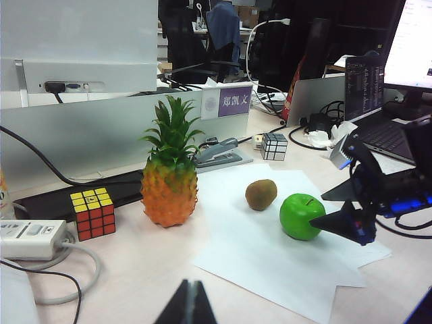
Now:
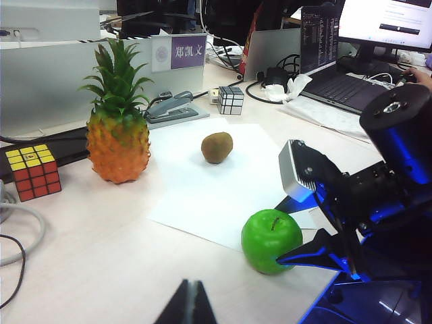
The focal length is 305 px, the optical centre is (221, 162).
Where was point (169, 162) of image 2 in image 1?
[214, 207]
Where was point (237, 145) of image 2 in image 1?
[281, 192]
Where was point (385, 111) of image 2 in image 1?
moved
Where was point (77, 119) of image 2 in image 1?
[130, 162]
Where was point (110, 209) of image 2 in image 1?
[158, 253]
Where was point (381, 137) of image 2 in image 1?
moved
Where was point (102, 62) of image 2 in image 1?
[161, 116]
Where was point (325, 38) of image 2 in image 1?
[369, 85]
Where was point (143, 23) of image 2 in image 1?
[191, 71]
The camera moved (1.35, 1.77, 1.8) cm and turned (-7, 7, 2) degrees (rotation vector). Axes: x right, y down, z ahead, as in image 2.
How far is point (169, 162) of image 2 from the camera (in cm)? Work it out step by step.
Match in image 1: (214, 207)
Lens distortion: small
Without the rotation = (214, 207) rotated by (7, -7, -2) degrees = (178, 171)
Disparity in x = 178 − 169 = 9 px, too small to triangulate
Estimated depth ≈ 59.7 cm
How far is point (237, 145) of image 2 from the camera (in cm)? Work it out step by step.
Match in image 1: (281, 192)
Lens distortion: small
Without the rotation = (281, 192) rotated by (7, -7, -2) degrees = (243, 153)
Disparity in y = 153 − 145 = 8 px, too small to triangulate
Estimated depth ≈ 68.8 cm
